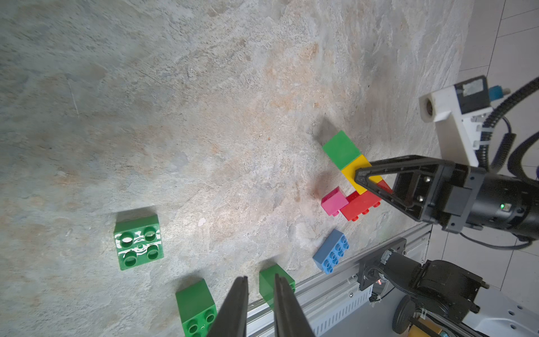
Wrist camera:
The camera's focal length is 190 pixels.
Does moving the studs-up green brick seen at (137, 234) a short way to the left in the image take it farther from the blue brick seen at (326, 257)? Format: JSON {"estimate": "yes"}
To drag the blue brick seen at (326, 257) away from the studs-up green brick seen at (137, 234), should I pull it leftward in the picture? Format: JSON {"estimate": "no"}
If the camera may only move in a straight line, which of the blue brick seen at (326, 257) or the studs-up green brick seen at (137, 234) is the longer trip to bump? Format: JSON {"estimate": "the blue brick"}
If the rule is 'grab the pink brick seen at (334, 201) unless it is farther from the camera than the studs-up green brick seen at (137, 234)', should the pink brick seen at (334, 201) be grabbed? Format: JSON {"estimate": "no"}
